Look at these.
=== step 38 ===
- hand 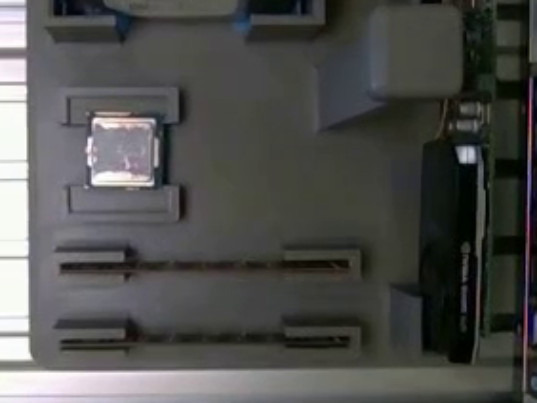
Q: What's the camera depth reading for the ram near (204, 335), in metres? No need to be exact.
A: ~0.37m
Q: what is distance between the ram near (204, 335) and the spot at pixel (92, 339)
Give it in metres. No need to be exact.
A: ~0.06m
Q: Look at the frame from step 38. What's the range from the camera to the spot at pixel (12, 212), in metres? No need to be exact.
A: ~0.36m
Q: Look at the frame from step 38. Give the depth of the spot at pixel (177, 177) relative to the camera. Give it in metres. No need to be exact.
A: ~0.37m
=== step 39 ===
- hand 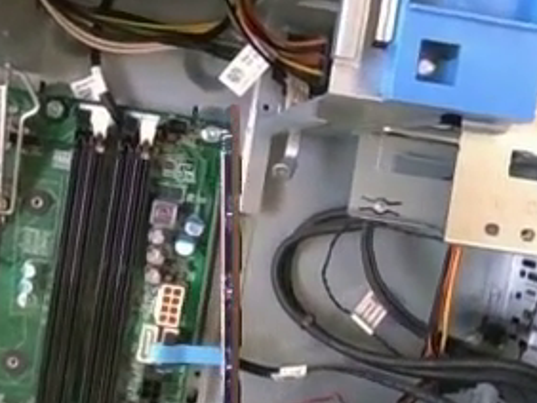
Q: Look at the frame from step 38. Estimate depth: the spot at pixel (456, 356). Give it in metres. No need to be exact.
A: ~0.32m
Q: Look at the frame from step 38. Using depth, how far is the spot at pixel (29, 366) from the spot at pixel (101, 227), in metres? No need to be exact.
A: ~0.08m
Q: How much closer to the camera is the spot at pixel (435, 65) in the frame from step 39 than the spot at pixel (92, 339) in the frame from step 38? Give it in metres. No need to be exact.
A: 0.14m
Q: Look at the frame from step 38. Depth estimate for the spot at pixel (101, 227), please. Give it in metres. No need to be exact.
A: ~0.36m
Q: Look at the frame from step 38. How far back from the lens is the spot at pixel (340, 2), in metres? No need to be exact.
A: ~0.38m
